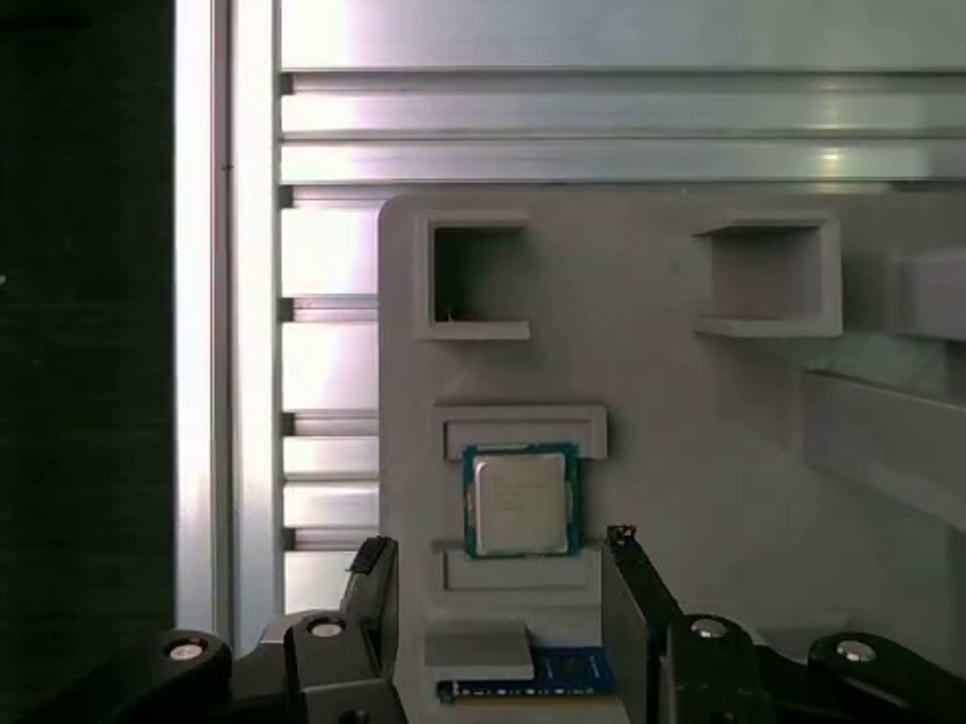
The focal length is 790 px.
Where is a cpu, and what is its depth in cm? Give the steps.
Pixel: (520, 502)
Endpoints: (465, 502), (580, 499)
Span in the image = √((580 - 465)² + (502 - 499)²) = 115 px
Actual span ≈ 3.8 cm
Depth = focal length × actual span / span in the image = 790 × 3.8 / 115 = 26.1 cm
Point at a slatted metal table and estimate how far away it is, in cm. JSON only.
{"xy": [675, 12], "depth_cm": 28.0}
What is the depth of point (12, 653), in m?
1.092
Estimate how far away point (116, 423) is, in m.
1.108
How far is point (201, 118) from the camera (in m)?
0.274
